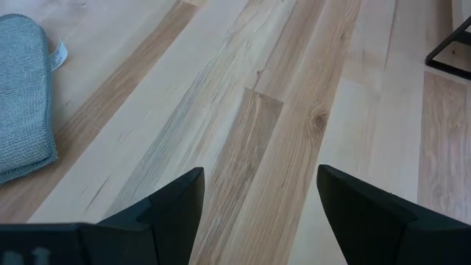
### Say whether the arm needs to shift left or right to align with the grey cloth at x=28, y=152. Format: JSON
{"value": "left"}

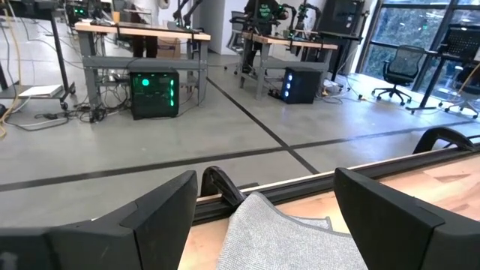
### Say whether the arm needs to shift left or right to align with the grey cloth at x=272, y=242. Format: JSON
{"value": "right"}

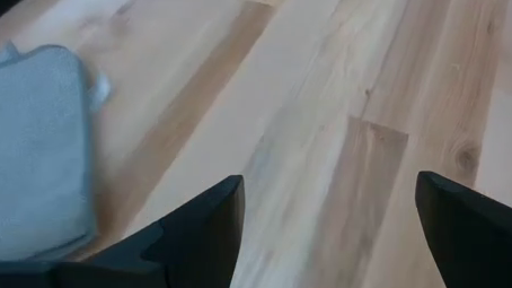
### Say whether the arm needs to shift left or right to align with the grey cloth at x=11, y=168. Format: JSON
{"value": "left"}

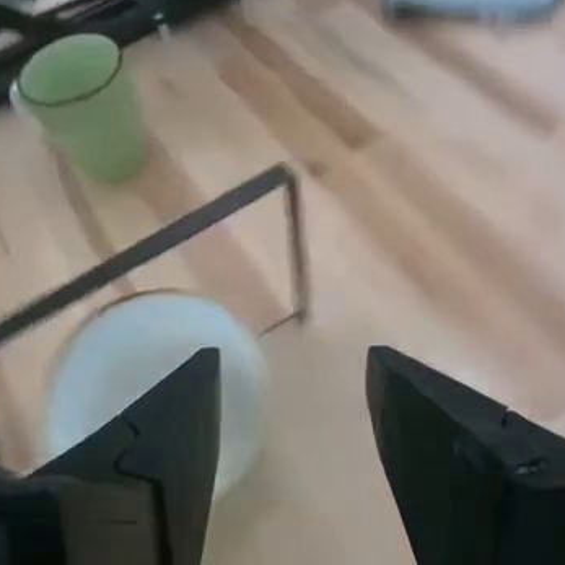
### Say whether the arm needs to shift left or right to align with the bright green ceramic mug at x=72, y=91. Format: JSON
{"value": "left"}

